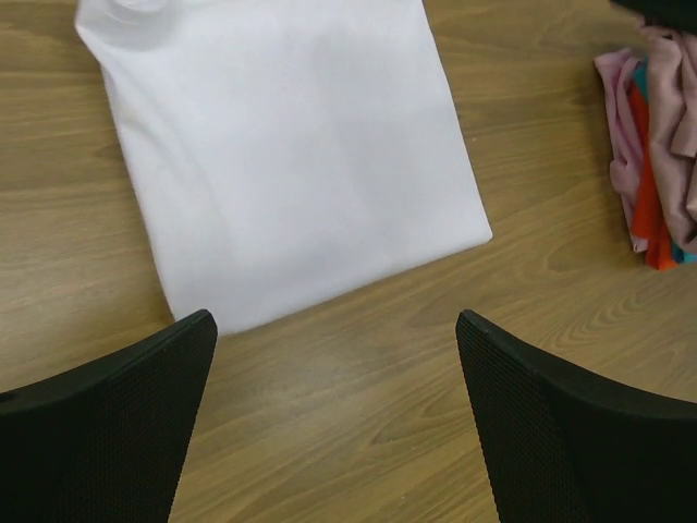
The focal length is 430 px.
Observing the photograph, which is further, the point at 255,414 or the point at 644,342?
the point at 644,342

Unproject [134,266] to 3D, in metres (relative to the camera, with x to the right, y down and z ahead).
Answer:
(-0.116, 0.000, 0.226)

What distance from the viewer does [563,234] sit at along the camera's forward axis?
391 mm

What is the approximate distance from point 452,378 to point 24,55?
32.4 cm

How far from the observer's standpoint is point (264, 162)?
0.258 metres

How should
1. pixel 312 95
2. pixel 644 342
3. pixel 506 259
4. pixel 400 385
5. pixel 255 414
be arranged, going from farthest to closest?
pixel 644 342 > pixel 506 259 > pixel 400 385 > pixel 312 95 > pixel 255 414

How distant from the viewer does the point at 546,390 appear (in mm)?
82

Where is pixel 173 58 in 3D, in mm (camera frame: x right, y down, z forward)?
(-101, -118, 240)

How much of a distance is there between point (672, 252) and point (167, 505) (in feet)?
1.584

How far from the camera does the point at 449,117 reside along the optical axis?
0.318m

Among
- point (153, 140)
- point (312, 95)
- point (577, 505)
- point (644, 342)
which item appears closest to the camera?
point (577, 505)

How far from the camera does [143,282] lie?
0.228m

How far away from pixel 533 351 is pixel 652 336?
444 millimetres

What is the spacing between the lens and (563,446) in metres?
0.075

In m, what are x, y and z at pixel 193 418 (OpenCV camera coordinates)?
(-0.048, 0.046, 0.129)

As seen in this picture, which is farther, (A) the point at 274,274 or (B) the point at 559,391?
(A) the point at 274,274

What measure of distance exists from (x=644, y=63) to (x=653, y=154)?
3.75 inches

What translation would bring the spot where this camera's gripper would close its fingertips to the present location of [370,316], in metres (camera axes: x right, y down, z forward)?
(0.020, 0.015, 0.142)

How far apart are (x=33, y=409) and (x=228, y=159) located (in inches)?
7.95

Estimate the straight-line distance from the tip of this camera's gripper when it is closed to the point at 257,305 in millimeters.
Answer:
111

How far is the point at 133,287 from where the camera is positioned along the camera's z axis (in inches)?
8.88

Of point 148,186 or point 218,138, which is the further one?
point 218,138

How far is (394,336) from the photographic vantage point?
11.76 inches

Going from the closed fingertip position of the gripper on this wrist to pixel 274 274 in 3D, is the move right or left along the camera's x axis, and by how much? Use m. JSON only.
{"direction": "left", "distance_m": 0.039}

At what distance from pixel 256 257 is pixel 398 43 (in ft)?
0.602

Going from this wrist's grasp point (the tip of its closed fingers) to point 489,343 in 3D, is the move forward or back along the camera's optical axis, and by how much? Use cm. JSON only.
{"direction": "back", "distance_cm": 3.4}

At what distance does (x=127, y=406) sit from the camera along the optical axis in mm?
93
